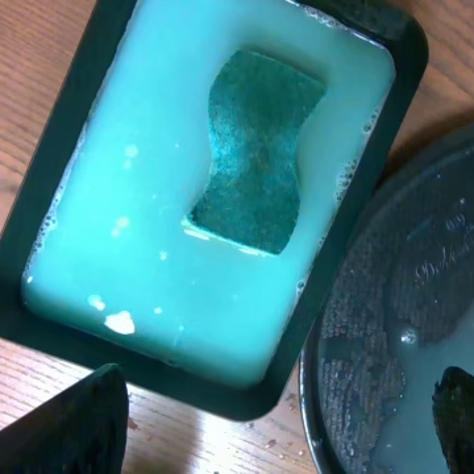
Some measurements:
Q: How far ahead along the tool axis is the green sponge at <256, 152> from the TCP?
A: Roughly 19.1 centimeters.
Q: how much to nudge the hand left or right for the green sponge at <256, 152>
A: Left 1.6 centimeters.
